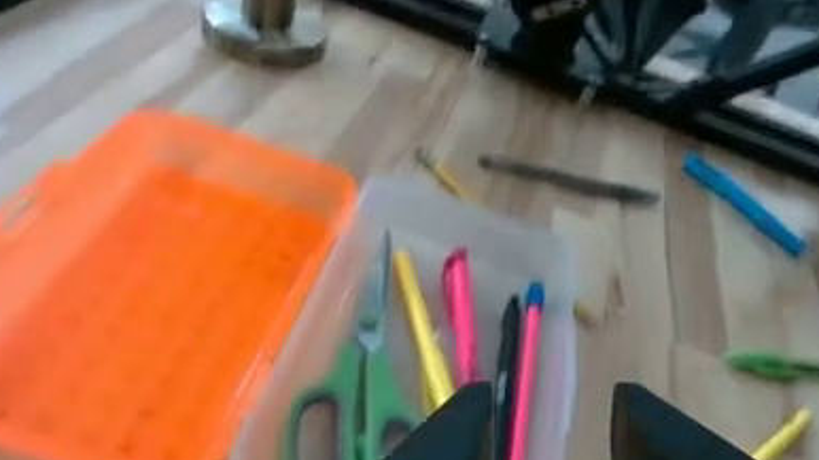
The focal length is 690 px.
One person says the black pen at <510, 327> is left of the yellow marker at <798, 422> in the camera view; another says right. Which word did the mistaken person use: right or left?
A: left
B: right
B
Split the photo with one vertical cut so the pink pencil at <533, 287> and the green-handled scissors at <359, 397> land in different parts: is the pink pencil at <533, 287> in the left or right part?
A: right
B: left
A
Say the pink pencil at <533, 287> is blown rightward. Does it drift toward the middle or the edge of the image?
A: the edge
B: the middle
A
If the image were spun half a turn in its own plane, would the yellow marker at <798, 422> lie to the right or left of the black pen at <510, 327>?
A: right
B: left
B
